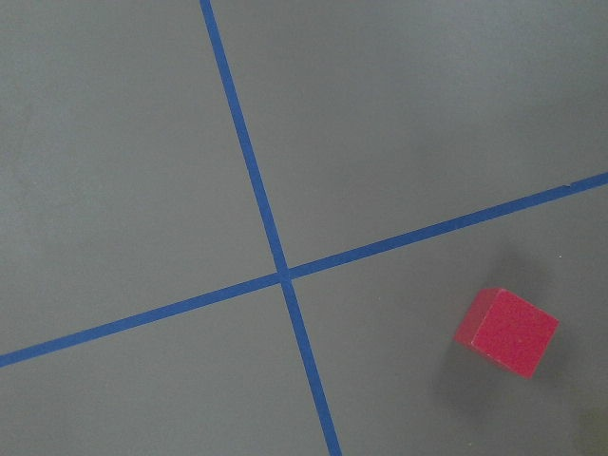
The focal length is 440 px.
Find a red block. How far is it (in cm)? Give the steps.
Location: (503, 328)
Opposite edges: (490, 359), (524, 300)
Apparent span = √((524 - 490)² + (359 - 300)²) = 68 px
Real span ≈ 5.2 cm
Depth = focal length · real span / apparent span = 440 · 5.2 / 68 = 33.6 cm
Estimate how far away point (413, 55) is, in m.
0.420
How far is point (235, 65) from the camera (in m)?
0.426
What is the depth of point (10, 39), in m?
0.439
